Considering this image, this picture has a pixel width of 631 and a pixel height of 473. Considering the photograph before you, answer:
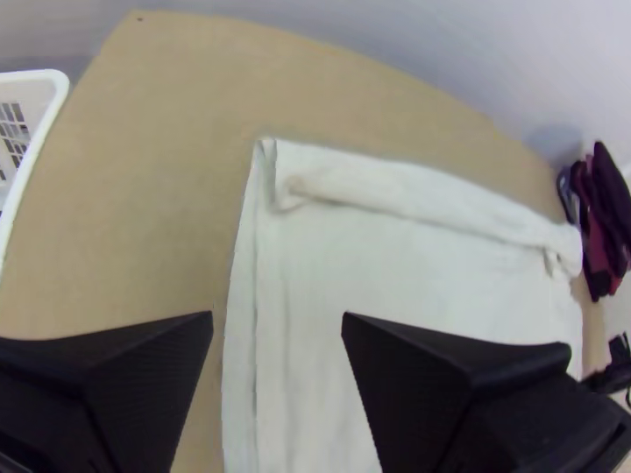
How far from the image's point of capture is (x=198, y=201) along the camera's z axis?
0.226 m

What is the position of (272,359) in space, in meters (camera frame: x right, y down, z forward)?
(-0.030, 0.091, 0.208)

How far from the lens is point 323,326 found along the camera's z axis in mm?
232

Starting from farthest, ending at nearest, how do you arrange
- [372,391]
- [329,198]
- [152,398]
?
[329,198] > [372,391] > [152,398]

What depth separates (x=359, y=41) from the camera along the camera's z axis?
16.26 inches

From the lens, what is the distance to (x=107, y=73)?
230mm

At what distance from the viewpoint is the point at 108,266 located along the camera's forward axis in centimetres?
18.2

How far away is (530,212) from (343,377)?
418mm

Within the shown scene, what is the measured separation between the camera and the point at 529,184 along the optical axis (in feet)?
1.591

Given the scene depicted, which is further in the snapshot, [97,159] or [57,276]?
[97,159]

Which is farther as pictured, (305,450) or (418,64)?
(418,64)

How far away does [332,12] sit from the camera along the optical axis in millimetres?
363

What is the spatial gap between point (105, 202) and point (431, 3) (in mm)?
502

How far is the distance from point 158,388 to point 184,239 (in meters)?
0.167

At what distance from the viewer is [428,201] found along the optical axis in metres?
0.327

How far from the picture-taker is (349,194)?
0.284 m

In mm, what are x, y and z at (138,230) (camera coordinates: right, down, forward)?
(-132, -5, 200)

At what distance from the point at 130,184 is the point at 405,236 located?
25.7 centimetres

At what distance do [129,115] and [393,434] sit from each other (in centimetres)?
30.0

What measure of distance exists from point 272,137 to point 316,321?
0.559 feet

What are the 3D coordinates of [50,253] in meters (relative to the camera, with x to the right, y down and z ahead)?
(-0.200, 0.012, 0.164)

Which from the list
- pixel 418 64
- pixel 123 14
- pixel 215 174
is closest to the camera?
pixel 215 174

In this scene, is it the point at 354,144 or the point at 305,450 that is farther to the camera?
the point at 354,144
